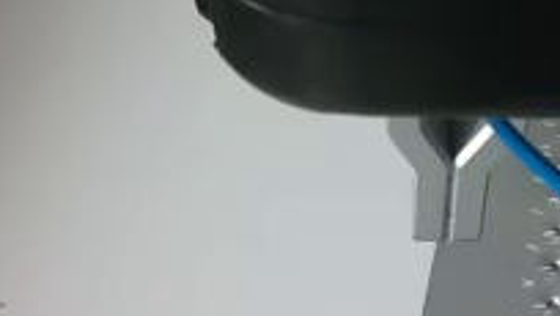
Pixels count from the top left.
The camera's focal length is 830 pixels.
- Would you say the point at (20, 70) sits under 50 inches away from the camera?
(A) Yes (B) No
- B
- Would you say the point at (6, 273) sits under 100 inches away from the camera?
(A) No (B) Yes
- B
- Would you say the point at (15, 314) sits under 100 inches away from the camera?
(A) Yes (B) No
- A
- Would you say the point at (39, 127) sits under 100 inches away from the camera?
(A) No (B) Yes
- B
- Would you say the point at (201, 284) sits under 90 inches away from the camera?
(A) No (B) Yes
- B
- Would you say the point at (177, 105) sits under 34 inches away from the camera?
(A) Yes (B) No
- B
